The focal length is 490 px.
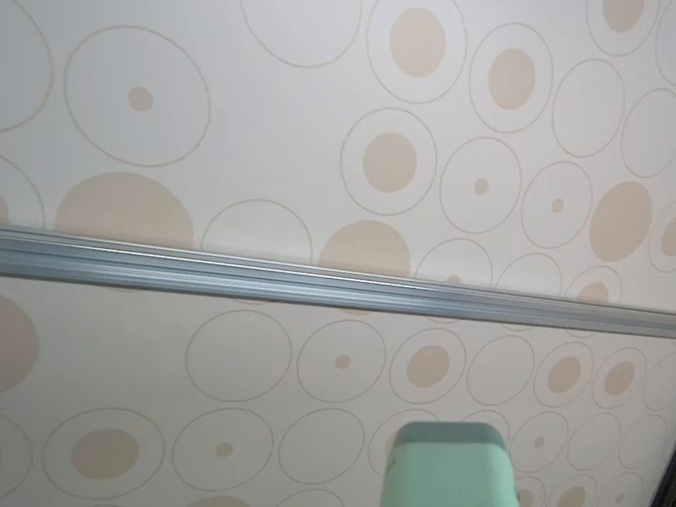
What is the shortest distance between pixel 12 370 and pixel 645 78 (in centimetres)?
72.5

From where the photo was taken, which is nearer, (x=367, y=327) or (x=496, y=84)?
(x=496, y=84)

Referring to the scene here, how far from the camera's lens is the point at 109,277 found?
46.8cm

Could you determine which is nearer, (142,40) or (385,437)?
(142,40)

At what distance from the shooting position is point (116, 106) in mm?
457

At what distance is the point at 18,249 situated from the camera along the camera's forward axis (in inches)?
17.72

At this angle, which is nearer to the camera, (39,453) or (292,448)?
(39,453)

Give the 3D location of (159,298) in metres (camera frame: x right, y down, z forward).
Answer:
(-0.162, 0.042, 0.516)

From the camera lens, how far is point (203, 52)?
0.454 m

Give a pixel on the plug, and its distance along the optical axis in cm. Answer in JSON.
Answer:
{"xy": [444, 492], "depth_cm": 8.3}

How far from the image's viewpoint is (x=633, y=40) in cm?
51.9

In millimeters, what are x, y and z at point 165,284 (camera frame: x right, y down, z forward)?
(-145, 27, 479)

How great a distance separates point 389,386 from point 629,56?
1.556ft

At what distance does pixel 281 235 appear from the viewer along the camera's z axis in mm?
517

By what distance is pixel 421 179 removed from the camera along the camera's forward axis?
524 mm

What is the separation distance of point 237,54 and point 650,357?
2.281ft

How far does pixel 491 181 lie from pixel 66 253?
0.408m

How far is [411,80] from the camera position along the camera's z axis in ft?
1.607
